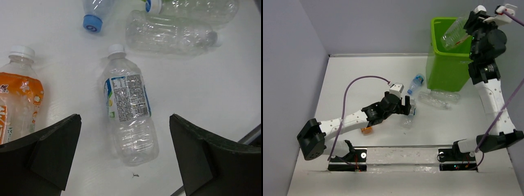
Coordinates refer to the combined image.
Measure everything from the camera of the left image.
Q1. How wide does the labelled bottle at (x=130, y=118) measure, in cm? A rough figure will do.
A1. 7

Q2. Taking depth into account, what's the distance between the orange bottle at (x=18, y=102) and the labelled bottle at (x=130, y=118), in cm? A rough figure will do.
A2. 15

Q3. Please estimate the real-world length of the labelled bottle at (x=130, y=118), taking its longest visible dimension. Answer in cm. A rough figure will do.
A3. 20

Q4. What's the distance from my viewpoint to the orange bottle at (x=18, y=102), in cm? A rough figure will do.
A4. 20

